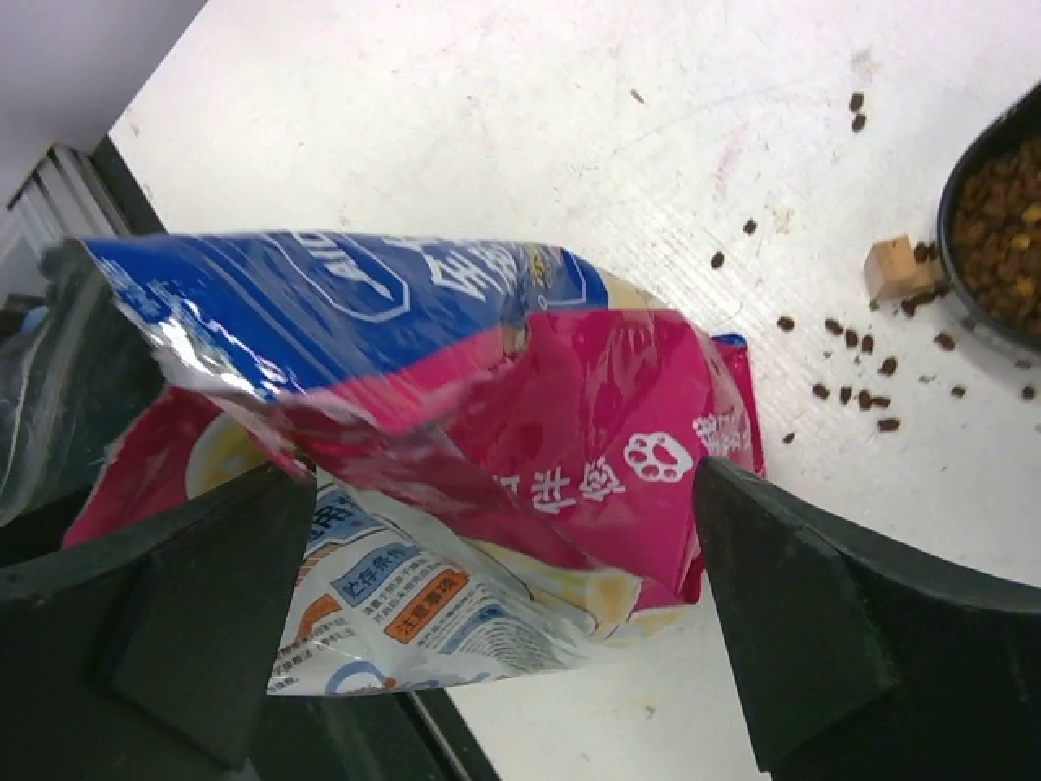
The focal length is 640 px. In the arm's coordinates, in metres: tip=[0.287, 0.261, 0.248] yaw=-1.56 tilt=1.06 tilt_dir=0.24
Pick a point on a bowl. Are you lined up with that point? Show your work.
Bowl: pixel (981, 153)
Where the gripper would land, going straight down: (667, 476)
Gap right in the image ≈ 0.155 m
Gap up in the image ≈ 0.144 m
Image right, in the arm's axes = (cos(yaw), sin(yaw)) = (cos(-1.56), sin(-1.56)) = (0.011, -1.000)
Image up, in the arm's axes = (-sin(yaw), cos(yaw)) = (1.000, 0.011)
Move = gap right * image right + gap up * image up = 0.155 * (0.011, -1.000) + 0.144 * (1.000, 0.011) = (0.146, -0.153) m
Goal = tip + move = (0.287, 0.261) + (0.146, -0.153) = (0.433, 0.108) m
Distance to move = sqrt(0.146^2 + (-0.153)^2) = 0.211 m
Lined up (within 0.02 m)? 0.211 >= 0.02, so no
